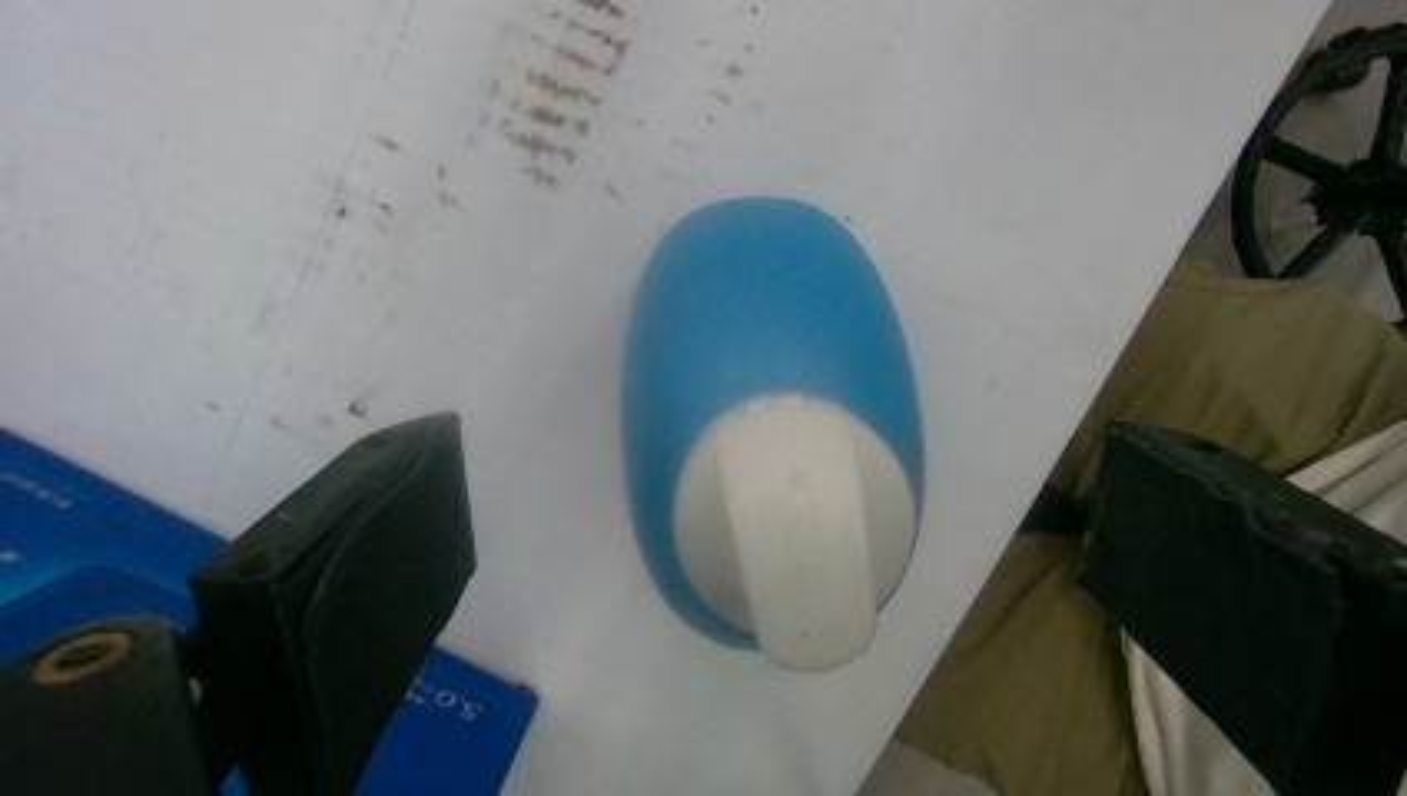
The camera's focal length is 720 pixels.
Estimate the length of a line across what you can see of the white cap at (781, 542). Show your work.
True size ≈ 3.2 cm
Opposite edges: (719, 615), (875, 435)
Size in the image = √((875 − 719)² + (615 − 435)²) = 238 px
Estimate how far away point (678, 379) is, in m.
0.109
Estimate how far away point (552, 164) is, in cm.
27.1
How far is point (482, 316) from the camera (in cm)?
27.9
